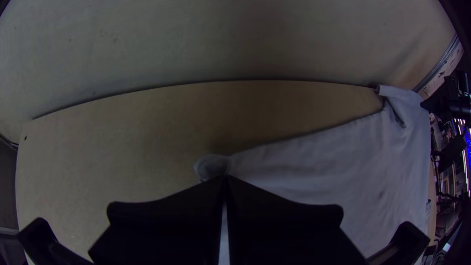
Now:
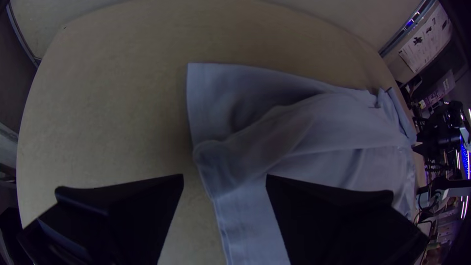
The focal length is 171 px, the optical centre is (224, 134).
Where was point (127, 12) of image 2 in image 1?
[102, 133]
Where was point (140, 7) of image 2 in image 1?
[123, 120]
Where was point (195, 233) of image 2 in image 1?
out of view
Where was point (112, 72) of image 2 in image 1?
out of view
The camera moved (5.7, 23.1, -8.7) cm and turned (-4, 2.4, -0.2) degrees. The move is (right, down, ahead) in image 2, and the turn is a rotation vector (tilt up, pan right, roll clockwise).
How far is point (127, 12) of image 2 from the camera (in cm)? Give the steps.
Same point in image 1: (102, 133)
Lens distortion: too large to triangulate
Estimated depth: about 22.6 cm
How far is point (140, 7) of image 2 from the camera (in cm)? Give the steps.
Same point in image 1: (123, 120)
Lens distortion: too large to triangulate
Estimated depth: about 23.6 cm
